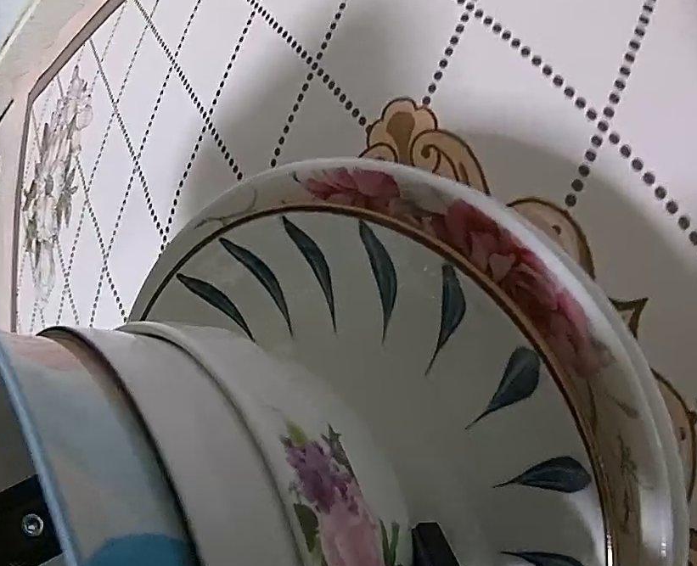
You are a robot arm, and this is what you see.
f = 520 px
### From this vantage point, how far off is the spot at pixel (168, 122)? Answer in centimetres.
25.7 cm.

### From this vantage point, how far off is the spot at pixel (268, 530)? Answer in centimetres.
6.8 cm.

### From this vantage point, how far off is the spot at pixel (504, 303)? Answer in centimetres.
9.9 cm.

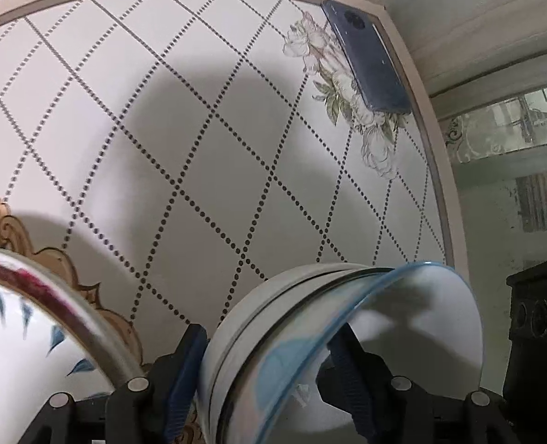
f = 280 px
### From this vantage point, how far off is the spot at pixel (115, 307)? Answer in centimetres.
14.9 cm.

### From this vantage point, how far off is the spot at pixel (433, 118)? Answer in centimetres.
30.8 cm.

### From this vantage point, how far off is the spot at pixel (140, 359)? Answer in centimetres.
15.0 cm.

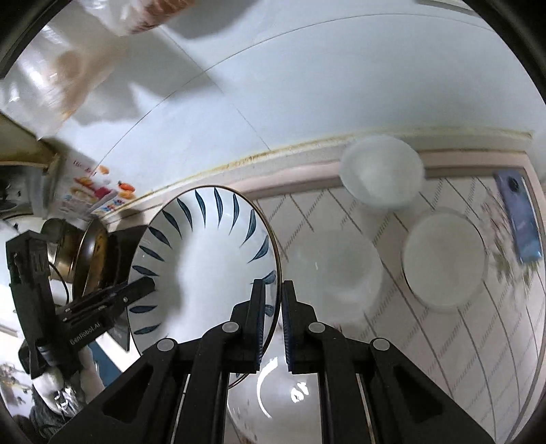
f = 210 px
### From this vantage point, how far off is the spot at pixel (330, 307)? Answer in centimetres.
26.8 cm.

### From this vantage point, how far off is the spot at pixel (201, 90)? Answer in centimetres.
23.1 cm.

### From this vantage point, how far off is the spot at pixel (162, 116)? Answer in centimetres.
27.3 cm.

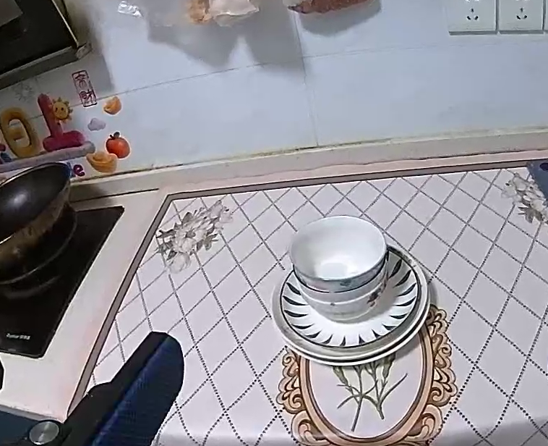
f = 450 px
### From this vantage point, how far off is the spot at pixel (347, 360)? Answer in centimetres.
50.4 cm.

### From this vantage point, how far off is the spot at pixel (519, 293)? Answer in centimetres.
53.3 cm.

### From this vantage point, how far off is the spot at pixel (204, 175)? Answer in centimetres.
94.7 cm.

